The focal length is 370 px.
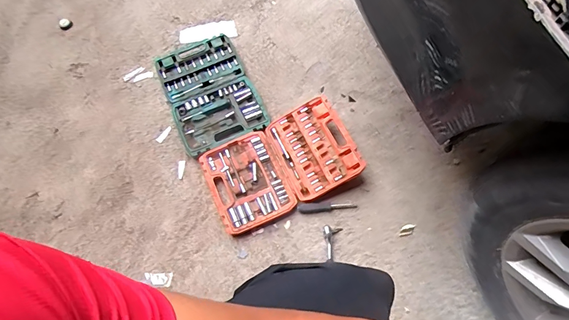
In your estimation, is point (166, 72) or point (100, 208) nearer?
point (100, 208)

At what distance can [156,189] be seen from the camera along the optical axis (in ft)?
3.30

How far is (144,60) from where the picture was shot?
1.19 metres

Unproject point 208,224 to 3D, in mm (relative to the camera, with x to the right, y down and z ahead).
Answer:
(-195, 165, 953)

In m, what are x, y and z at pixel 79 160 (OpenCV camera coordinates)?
(-0.580, 0.001, 1.047)

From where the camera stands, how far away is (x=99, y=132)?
3.565ft

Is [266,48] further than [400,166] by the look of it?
Yes

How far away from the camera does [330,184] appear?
940mm

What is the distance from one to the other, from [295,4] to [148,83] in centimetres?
57.2

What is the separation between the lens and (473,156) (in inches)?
38.57

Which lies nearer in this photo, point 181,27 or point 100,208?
point 100,208

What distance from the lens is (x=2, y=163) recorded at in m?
1.06

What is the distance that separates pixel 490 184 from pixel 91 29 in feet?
4.05

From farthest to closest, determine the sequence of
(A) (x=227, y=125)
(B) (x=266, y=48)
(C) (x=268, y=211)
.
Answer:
(B) (x=266, y=48) > (A) (x=227, y=125) > (C) (x=268, y=211)

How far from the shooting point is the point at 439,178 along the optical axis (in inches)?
38.87

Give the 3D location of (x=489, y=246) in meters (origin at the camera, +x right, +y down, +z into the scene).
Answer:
(0.387, 0.164, 0.699)

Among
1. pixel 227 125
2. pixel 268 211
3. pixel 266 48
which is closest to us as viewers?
pixel 268 211

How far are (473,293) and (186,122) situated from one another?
858mm

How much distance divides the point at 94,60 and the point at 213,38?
40.7 centimetres

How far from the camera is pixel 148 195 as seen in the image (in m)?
1.00

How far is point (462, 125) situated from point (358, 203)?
1.575 ft

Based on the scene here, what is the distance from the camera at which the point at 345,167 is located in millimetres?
943

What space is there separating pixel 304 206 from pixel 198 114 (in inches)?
16.03
